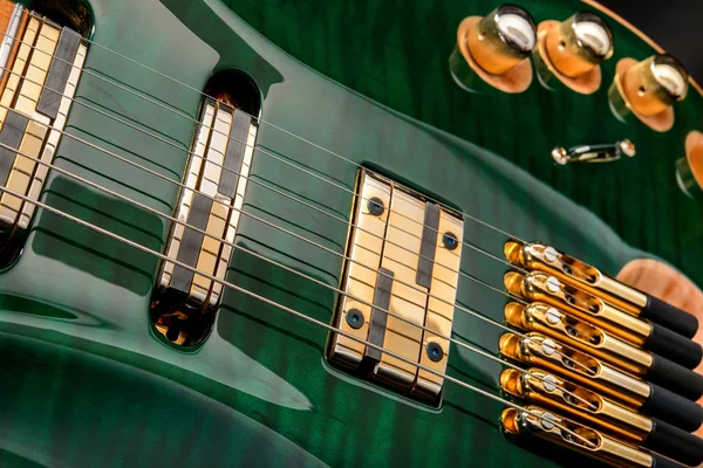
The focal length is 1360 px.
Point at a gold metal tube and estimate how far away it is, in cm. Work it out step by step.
Location: (575, 367)
Edge pixels: (500, 337), (648, 397)
Size in the image = √((648 − 500)² + (397 − 337)²) = 160 px
Real size ≈ 4.3 cm
Depth = focal length × real size / size in the image = 1360 × 4.3 / 160 = 36.5 cm
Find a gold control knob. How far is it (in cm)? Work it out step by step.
Location: (648, 90)
Edge pixels: (611, 105), (687, 74)
Size in the image = √((687 − 611)² + (105 − 74)²) = 82 px
Real size ≈ 2.6 cm
Depth = focal length × real size / size in the image = 1360 × 2.6 / 82 = 43.1 cm
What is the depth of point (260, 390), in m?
0.33
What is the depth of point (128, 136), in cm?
33.3
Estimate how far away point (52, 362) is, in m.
0.31
